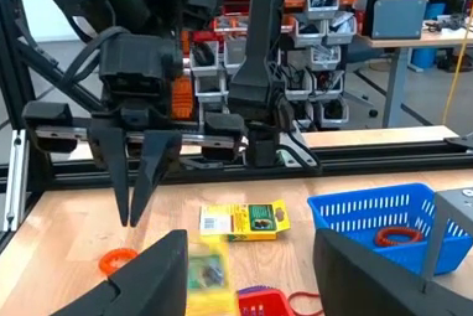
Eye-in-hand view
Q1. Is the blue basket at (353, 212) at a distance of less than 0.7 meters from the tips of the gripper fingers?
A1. yes

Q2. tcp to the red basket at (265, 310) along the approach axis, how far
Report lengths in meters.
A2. 0.187 meters

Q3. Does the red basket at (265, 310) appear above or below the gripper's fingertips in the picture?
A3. below

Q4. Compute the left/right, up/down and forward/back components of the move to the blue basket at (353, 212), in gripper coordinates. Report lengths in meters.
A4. right 0.163 meters, then down 0.159 meters, then forward 0.350 meters

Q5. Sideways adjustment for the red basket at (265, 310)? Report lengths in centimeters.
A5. right 3.6 centimeters

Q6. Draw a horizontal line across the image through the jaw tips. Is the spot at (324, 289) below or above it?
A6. below

